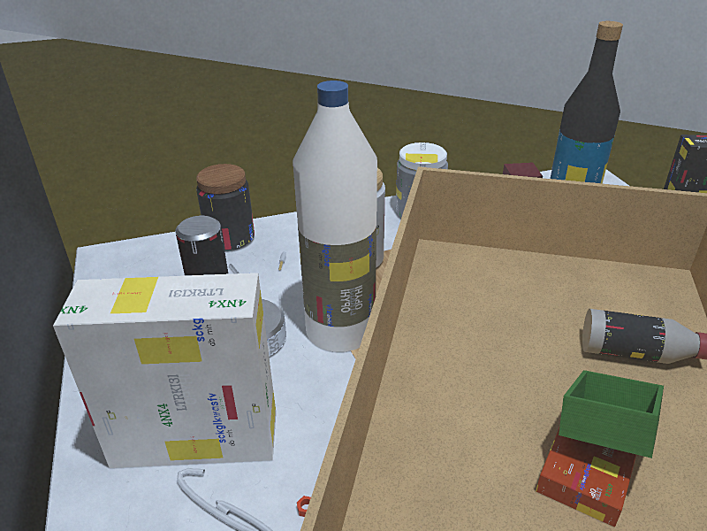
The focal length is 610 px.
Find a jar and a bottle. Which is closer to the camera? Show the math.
Jar: pixel (227, 203), depth: about 86.9 cm
Bottle: pixel (641, 337), depth: about 68.9 cm
Comparison: 68.9 < 86.9
Closer to the camera: bottle
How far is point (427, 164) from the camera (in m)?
0.912
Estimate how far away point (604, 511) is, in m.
0.546
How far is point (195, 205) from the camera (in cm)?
247.3
